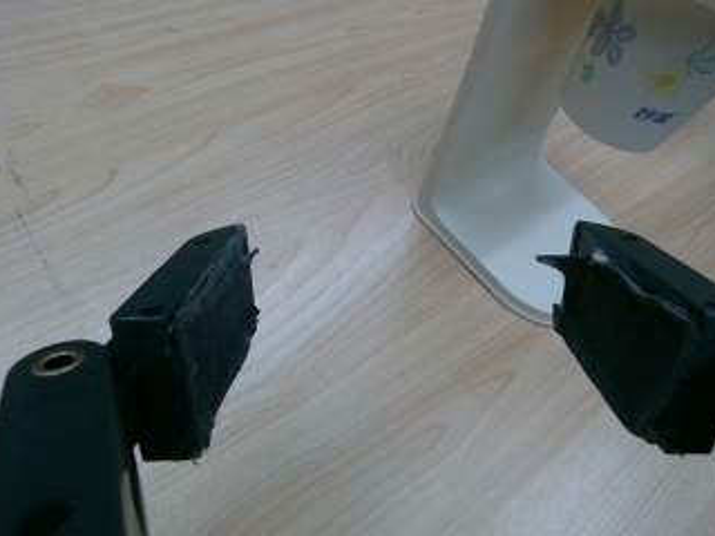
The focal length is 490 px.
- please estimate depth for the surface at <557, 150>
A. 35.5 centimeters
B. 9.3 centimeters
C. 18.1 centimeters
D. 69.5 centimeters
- A
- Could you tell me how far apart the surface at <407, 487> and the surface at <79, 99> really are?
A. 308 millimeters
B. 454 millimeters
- A
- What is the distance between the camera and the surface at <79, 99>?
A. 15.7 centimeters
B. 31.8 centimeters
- B
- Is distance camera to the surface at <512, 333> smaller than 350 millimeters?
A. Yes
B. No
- A
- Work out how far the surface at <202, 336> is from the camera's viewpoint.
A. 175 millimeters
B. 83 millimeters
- B
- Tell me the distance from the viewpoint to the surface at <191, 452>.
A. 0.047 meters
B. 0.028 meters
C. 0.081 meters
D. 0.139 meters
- C
